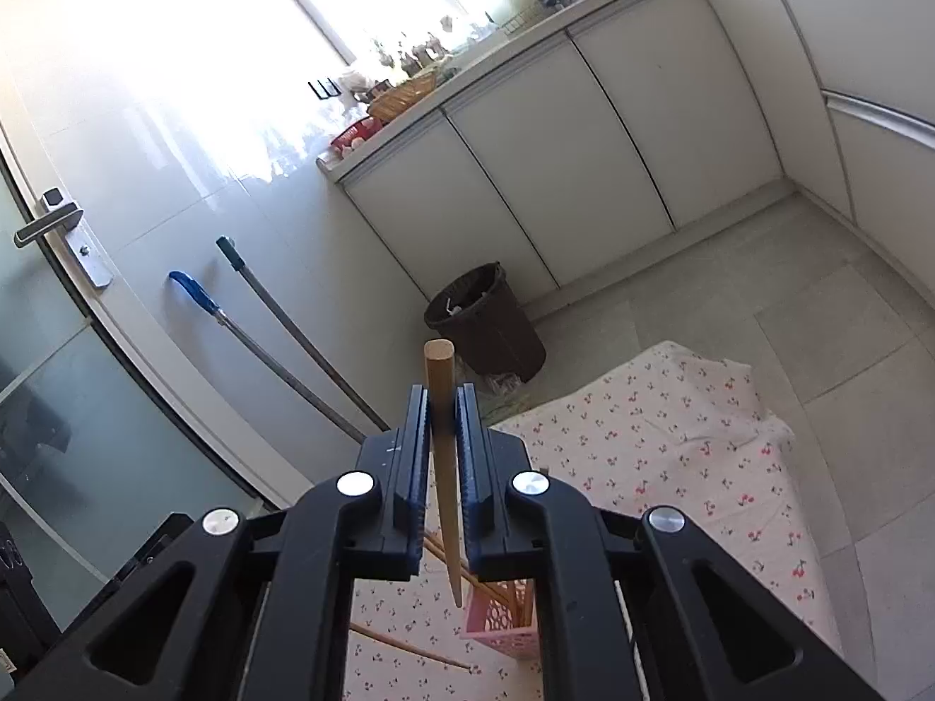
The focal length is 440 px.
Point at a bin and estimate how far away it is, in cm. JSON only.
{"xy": [483, 329], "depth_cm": 110.8}
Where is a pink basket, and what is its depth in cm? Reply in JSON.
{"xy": [501, 619], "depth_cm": 34.6}
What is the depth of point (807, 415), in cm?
54.3
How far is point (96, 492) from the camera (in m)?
0.359
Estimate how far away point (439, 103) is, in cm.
110.1
